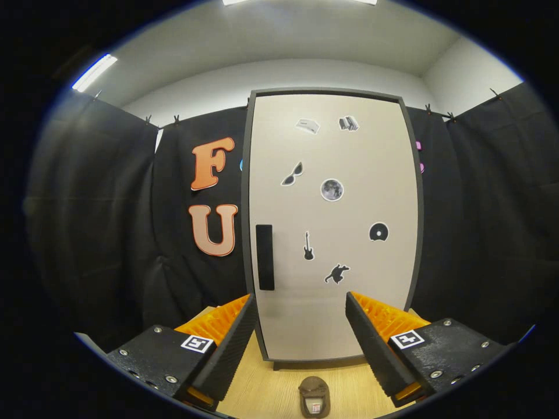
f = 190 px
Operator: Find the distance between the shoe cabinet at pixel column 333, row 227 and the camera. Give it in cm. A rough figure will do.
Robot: 32 cm
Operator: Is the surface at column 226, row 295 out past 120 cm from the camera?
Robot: nope
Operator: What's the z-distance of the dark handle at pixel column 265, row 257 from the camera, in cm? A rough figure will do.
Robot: 32 cm
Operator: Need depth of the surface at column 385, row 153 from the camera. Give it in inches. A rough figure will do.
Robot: 12 in
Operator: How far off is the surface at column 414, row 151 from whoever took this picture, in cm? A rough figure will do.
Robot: 29 cm
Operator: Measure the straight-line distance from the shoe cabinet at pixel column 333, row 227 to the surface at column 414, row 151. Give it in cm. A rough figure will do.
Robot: 25 cm
